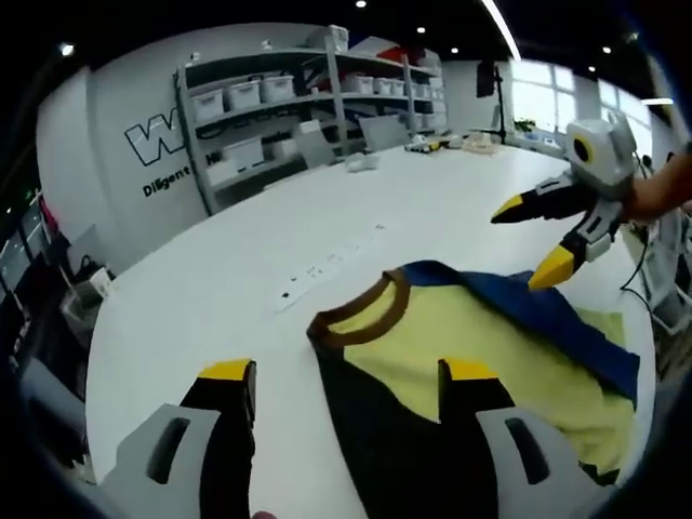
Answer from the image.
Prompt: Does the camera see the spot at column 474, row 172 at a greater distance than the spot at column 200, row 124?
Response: no

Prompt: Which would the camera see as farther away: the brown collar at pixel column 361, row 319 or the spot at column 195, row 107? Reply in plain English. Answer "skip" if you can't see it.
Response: The farther one is the spot at column 195, row 107.

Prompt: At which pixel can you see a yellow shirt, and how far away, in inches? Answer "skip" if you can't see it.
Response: column 433, row 324, 9.4 inches

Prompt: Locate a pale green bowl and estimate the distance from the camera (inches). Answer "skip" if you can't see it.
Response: skip

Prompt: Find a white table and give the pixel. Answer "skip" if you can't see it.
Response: column 207, row 282

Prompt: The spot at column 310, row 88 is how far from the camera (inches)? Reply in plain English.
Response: The spot at column 310, row 88 sits about 90.4 inches away.

